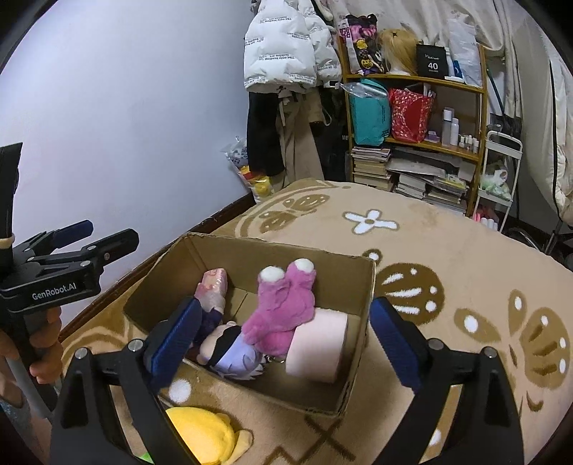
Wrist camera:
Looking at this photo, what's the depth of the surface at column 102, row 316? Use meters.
0.318
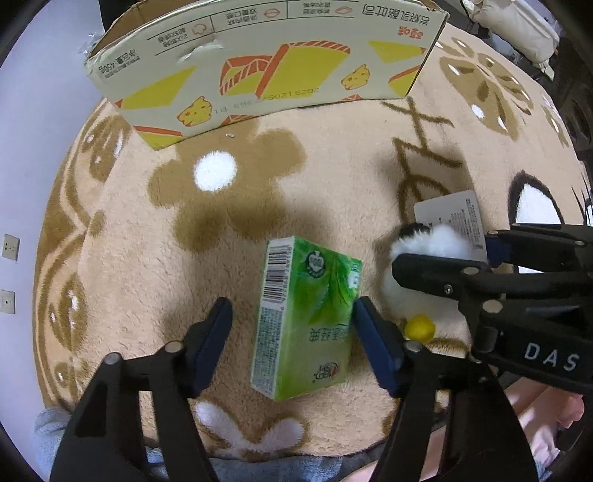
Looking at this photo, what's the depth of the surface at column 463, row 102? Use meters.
0.174
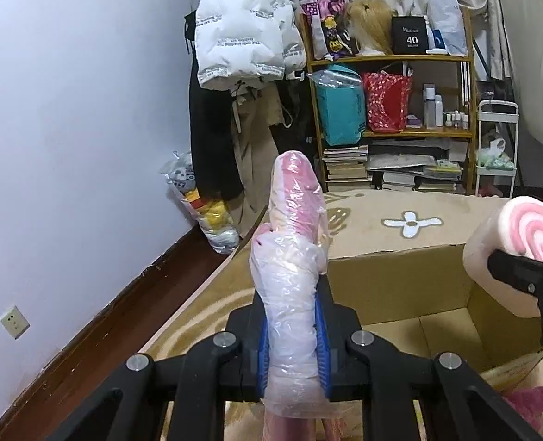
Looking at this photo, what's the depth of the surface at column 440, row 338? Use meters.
0.267
